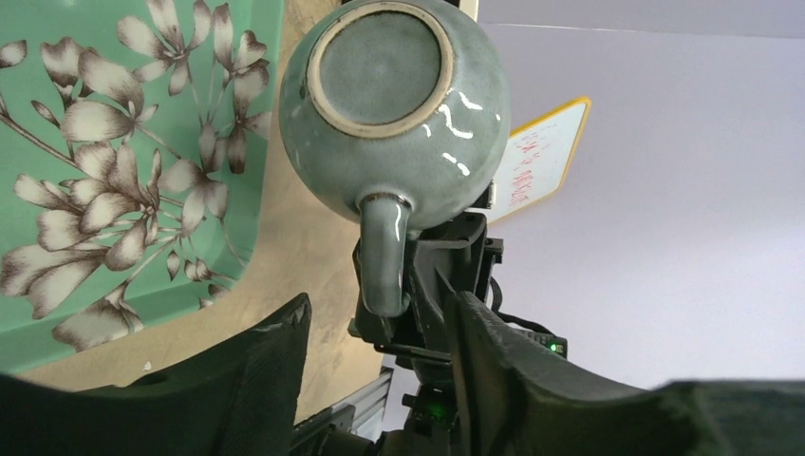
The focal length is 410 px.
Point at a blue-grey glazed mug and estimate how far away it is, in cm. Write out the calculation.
Pixel: (395, 89)
Edge pixels: (311, 191), (508, 89)
Size in pixels = sqrt((508 - 311)^2 + (191 - 89)^2) = 222 px
Actual size ≈ 9.2 cm
Distance = focal length * actual size / size in pixels = 410 * 9.2 / 222 = 17.0 cm
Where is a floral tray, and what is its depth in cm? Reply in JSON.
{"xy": [138, 76], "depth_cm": 19.4}
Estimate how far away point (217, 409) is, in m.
0.07
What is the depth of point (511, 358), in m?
0.09
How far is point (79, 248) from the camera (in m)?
0.18
